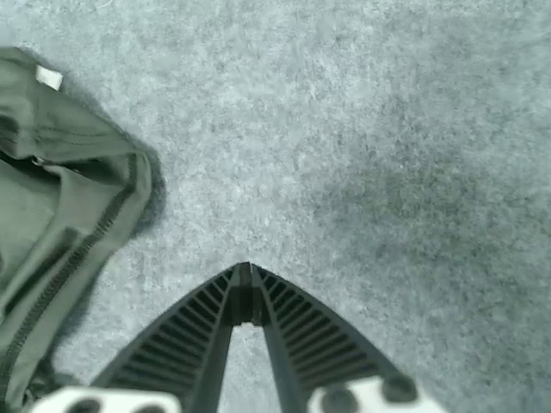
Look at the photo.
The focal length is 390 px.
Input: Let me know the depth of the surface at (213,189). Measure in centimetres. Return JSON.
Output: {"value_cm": 22.3}
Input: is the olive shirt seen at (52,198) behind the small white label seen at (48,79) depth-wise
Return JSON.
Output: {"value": false}
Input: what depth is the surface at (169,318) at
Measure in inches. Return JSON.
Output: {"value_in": 4.0}
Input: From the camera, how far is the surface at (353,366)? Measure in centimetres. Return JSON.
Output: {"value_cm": 8.4}
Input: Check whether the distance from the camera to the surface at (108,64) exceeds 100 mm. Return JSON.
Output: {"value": true}
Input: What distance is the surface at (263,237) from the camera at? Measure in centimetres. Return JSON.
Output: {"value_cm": 21.5}
